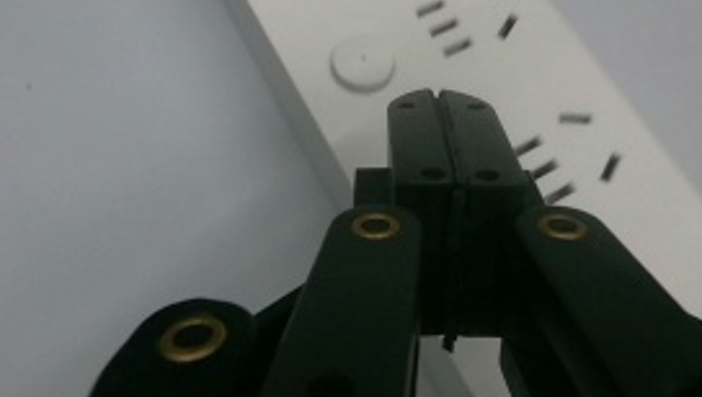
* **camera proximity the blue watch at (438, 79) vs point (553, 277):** not in the image
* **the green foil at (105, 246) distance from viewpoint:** not visible
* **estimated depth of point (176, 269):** 15 centimetres
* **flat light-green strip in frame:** nope
